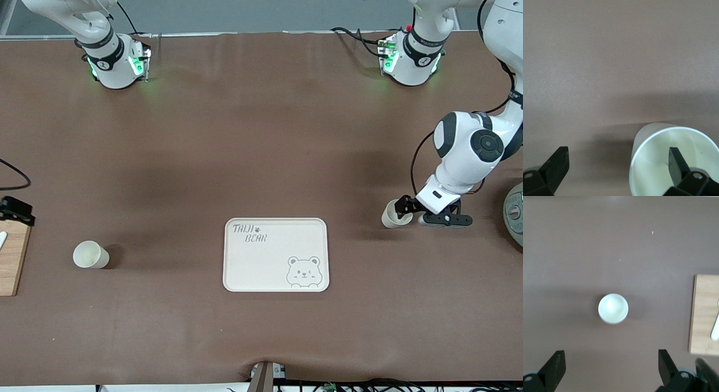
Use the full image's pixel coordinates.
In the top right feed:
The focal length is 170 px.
In which direction and by how much should the end effector translate sideways to align with the cup at [663, 139]?
(A) right by 5.3 cm
(B) left by 5.3 cm
Answer: A
How far forward along the approach axis does the cup at [663, 139] sit relative to the gripper's fingertips?
(A) 10.8 cm
(B) 5.1 cm
(C) 7.4 cm
Answer: B
